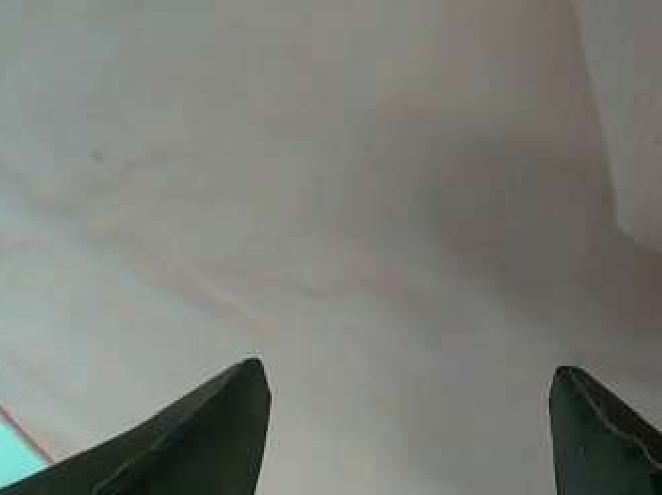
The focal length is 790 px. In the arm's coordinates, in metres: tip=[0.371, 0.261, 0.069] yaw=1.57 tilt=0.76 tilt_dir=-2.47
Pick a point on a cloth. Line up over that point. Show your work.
Cloth: pixel (421, 105)
Where the gripper would land: (512, 317)
Error right in the image ~ -0.023 m
Error up in the image ~ 0.048 m
Image right, in the arm's axes = (cos(yaw), sin(yaw)) = (cos(1.57), sin(1.57)) = (0.001, 1.000)
Image up, in the arm's axes = (-sin(yaw), cos(yaw)) = (-1.000, 0.001)
Move = error right * image right + error up * image up = -0.023 * (0.001, 1.000) + 0.048 * (-1.000, 0.001) = (-0.048, -0.023) m
Goal = tip + move = (0.371, 0.261) + (-0.048, -0.023) = (0.323, 0.238) m
Length of the move = sqrt((-0.048)**2 + (-0.023)**2) = 0.053 m
Already lined up (within 0.02 m)? 0.053 >= 0.02, so no
